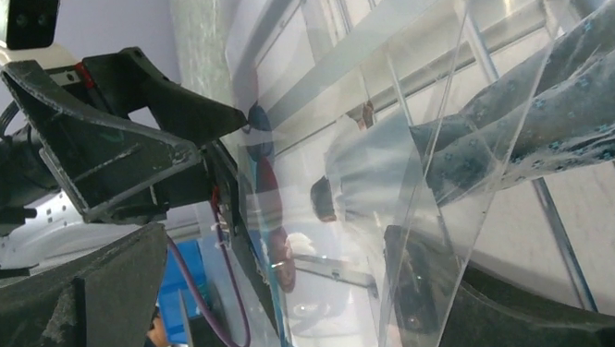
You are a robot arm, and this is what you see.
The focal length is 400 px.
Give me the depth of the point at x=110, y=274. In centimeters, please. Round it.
From the lens, the point at x=110, y=274 is about 10 cm away.
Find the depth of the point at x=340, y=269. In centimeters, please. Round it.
The point at x=340, y=269 sits 21 cm from the camera.
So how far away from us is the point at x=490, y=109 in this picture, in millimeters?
From the lens, the point at x=490, y=109 is about 106 mm away.
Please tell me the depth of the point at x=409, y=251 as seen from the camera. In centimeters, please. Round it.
The point at x=409, y=251 sits 12 cm from the camera.
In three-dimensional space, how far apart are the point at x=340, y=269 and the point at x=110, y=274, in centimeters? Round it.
The real-world distance between the point at x=340, y=269 and the point at x=110, y=274 is approximately 13 cm.
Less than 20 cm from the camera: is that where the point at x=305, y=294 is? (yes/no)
No.
